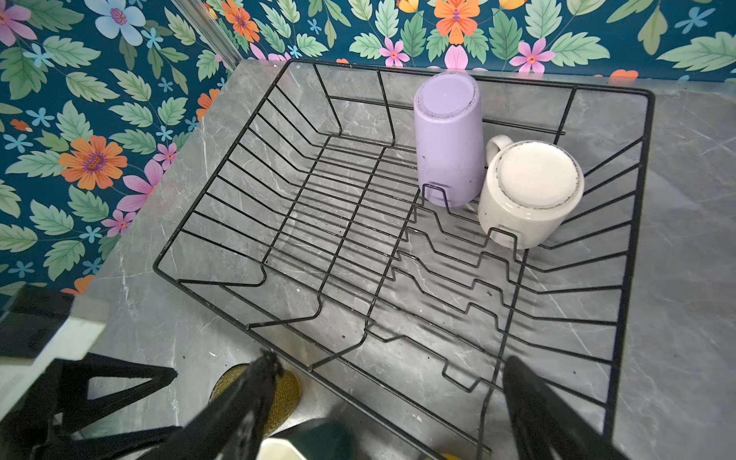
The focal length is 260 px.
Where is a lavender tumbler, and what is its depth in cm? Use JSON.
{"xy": [448, 110], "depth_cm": 22.9}
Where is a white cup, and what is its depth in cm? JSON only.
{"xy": [533, 186], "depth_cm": 23.4}
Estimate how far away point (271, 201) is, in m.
0.458
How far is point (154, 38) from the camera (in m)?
0.565
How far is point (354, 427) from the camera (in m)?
0.296
